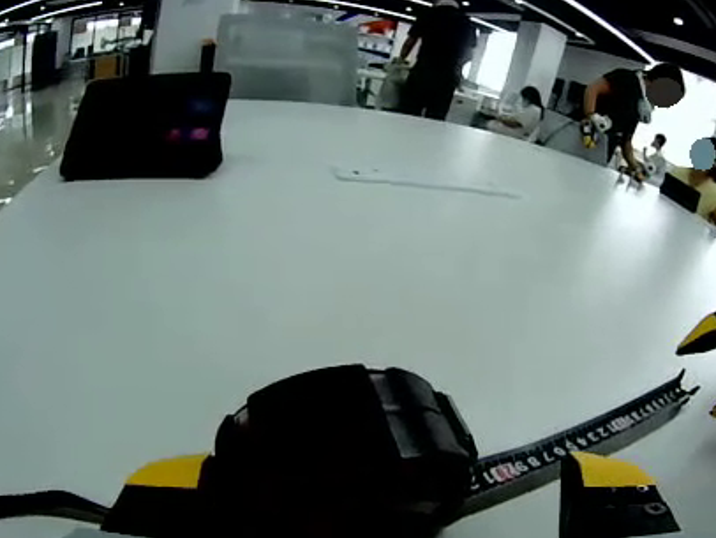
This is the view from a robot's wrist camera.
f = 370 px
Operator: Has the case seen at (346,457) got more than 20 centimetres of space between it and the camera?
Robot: No.
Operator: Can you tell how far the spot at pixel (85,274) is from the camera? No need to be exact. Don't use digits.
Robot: Twenty-five centimetres.
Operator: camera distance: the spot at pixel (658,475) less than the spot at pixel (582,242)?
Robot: Yes.
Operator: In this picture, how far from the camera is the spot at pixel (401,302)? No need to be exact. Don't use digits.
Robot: Twenty-nine centimetres.
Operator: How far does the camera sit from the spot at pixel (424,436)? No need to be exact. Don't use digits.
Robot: Nine centimetres.
